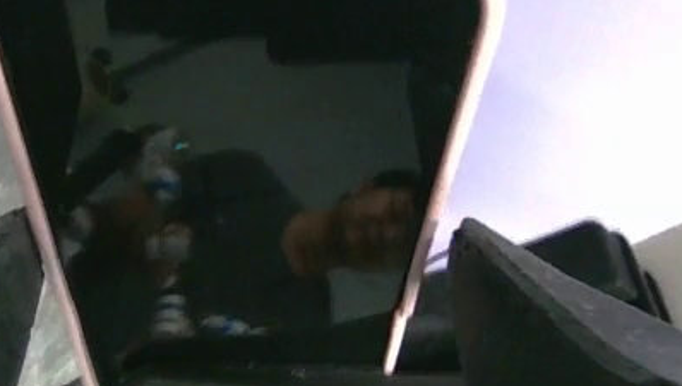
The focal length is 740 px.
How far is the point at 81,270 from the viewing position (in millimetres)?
143

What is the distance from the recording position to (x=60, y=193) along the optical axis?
125 mm

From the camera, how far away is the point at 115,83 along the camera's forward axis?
107 mm

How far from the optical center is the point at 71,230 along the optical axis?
0.436 feet

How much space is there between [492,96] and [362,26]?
2.516 feet

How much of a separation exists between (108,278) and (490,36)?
8.8 cm

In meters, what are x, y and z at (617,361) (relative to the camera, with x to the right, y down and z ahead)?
(0.029, 0.018, 0.083)

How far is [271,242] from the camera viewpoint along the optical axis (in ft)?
0.464

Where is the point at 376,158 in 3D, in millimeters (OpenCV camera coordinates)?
(6, -6, 124)

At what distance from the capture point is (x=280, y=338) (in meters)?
0.169

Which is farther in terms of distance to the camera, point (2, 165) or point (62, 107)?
point (2, 165)

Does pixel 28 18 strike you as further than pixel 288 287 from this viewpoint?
No

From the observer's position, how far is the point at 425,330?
191 mm

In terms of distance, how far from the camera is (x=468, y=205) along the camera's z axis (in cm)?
87.7

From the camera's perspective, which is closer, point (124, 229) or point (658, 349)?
point (658, 349)

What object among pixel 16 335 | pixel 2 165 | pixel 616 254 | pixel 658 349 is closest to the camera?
pixel 658 349

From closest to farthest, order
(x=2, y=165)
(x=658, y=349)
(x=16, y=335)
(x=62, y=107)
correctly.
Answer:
(x=658, y=349), (x=62, y=107), (x=16, y=335), (x=2, y=165)

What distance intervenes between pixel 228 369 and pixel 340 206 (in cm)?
6.3

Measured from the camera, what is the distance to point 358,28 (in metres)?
0.103

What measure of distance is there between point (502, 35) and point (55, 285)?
75.0 cm

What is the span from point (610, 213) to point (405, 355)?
0.683m

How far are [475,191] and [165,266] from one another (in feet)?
2.459

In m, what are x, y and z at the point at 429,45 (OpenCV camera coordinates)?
(0.012, -0.021, 0.106)
